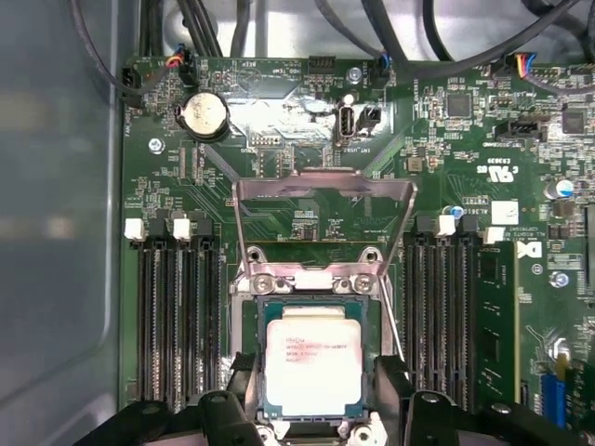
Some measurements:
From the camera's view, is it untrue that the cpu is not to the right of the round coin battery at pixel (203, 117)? yes
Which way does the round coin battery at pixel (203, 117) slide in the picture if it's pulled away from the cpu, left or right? left
